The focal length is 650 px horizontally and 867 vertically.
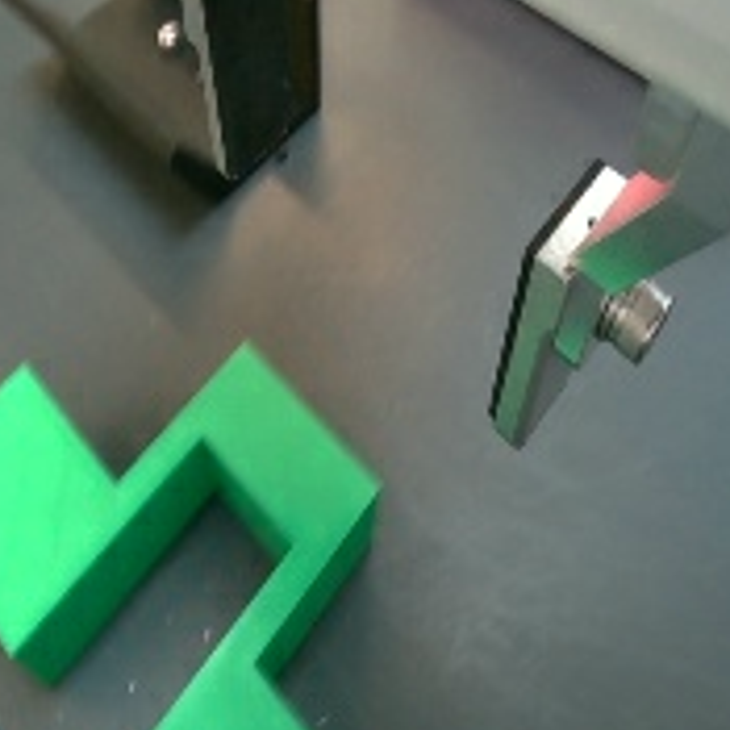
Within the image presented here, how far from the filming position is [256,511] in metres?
0.20

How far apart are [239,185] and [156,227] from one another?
0.04 metres

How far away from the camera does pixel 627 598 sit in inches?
8.72

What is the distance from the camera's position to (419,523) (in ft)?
0.75

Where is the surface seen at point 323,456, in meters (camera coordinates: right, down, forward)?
(-0.013, 0.022, 0.205)

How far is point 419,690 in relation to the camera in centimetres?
20.6

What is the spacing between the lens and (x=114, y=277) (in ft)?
0.89

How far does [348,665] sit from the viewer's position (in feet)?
0.68

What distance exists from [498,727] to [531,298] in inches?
4.89

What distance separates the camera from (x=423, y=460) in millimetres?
240

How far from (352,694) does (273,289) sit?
0.414 feet

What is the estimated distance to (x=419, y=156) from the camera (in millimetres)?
306

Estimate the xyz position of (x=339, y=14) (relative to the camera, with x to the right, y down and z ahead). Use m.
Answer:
(-0.014, -0.140, 0.349)

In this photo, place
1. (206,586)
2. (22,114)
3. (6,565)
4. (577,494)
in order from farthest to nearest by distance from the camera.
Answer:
(22,114) → (577,494) → (206,586) → (6,565)

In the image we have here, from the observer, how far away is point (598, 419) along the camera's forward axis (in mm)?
251

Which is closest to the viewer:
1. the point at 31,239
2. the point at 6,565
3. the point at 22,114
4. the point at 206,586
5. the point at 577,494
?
the point at 6,565

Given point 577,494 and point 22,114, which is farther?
point 22,114

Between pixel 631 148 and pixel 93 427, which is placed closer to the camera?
pixel 93 427

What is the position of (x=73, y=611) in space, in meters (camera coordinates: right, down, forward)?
(-0.087, 0.055, 0.189)

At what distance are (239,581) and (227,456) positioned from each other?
3.6cm

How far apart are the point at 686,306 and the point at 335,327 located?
14.6 cm

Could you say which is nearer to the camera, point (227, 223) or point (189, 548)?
point (189, 548)

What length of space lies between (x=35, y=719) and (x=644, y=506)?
212 millimetres
